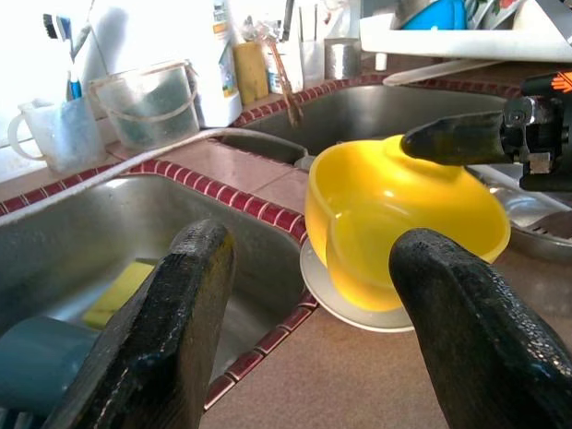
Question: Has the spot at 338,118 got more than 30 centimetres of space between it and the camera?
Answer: Yes.

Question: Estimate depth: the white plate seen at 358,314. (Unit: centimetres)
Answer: The depth is 20.5 centimetres.

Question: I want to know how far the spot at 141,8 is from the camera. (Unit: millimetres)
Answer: It's 488 millimetres away.

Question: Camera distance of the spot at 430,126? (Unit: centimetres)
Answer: 23.4 centimetres, roughly.

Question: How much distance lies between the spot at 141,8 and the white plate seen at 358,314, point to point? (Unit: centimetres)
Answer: About 49.2 centimetres, straight-line.

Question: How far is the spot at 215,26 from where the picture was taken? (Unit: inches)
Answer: Around 18.4 inches.

